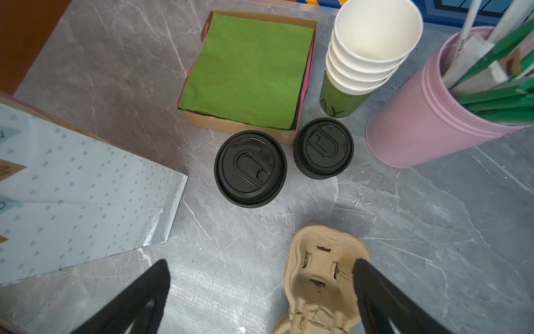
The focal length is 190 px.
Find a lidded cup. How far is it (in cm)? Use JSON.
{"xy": [250, 168], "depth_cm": 21.5}
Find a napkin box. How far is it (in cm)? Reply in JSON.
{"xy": [208, 120], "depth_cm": 33.0}
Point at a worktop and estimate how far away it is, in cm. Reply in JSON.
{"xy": [230, 249], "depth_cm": 31.4}
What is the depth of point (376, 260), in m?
0.29
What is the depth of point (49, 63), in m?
0.45
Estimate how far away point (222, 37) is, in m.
0.36
